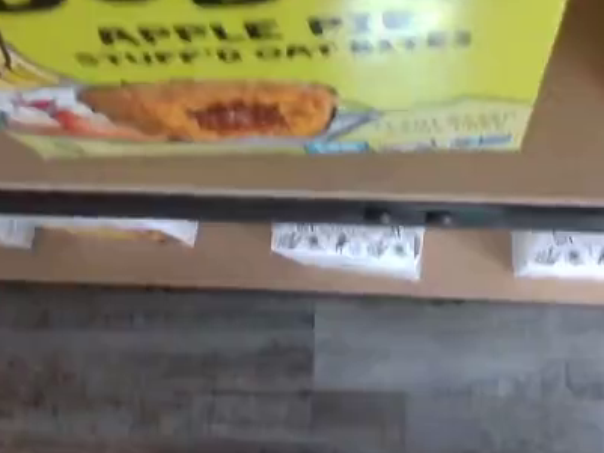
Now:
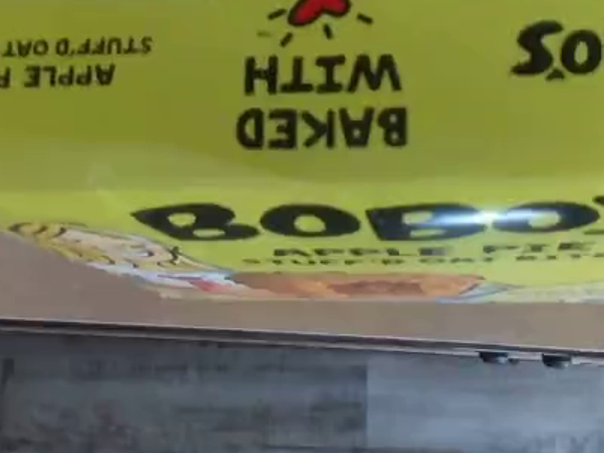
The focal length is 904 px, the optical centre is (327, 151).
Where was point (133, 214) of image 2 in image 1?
out of view
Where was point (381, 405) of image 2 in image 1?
[328, 349]
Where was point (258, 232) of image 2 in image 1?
out of view
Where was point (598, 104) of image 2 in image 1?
out of view
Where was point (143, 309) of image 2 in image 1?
[22, 168]
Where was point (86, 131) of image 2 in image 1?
out of view
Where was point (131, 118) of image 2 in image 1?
out of view
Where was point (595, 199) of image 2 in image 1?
out of view
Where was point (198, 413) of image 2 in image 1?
[145, 360]
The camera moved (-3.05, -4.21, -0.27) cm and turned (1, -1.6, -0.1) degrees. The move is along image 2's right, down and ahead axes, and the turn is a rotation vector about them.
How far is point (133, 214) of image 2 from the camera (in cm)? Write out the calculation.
Match in image 1: out of view, so can't triangulate
Depth ≈ 16.5 cm
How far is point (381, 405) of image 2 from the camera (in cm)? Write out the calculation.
Match in image 1: (328, 349)
Lens distortion: small
Corrected for the turn = (328, 349) rotated by (-1, 1.6, 0.1) degrees = (353, 366)
Disparity in y = 366 − 405 = -39 px
Pixels from centre = 366 − 151 = 215 px
Depth = (focal length × move down − pixels from centre × move ahead) / disparity = (904 × (-4.21) − 215 × (-0.27)) / (-39) = (-3805.84 − (-58.05)) / (-39) = -3747.79 / (-39) = 96.1 cm
